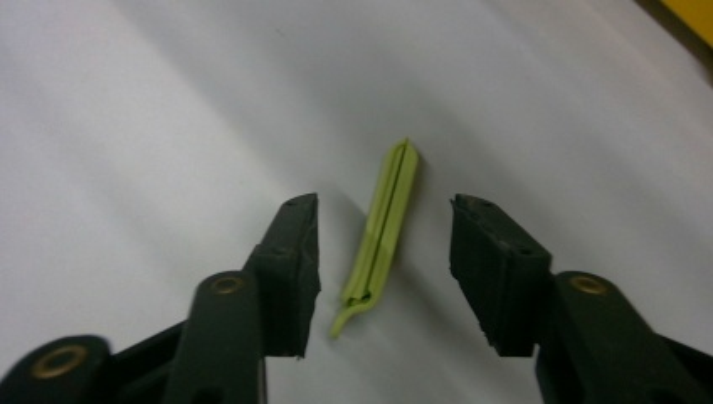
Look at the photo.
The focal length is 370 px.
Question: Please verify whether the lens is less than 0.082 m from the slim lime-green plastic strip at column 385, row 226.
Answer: no

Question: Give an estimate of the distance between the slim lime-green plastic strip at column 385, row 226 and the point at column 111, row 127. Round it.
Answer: approx. 0.10 m

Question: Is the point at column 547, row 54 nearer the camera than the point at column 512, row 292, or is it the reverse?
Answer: the point at column 512, row 292

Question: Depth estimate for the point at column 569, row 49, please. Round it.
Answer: approx. 0.14 m

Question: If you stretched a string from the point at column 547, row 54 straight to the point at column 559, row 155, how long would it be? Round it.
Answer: approx. 0.04 m

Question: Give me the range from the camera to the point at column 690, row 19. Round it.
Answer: approx. 0.13 m

